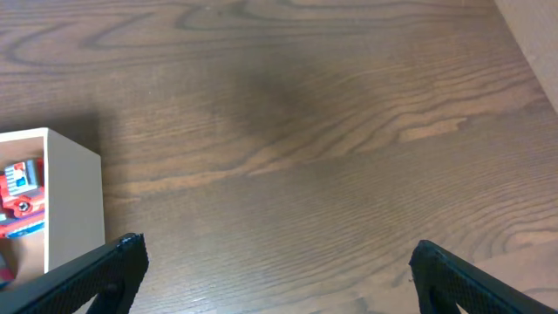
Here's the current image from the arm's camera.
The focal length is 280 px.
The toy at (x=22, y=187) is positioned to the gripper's left.
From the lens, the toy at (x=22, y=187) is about 26.9 cm away.
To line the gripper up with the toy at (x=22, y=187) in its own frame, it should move 24.5 cm left and 6.8 cm down.
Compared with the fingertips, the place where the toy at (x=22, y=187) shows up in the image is higher.
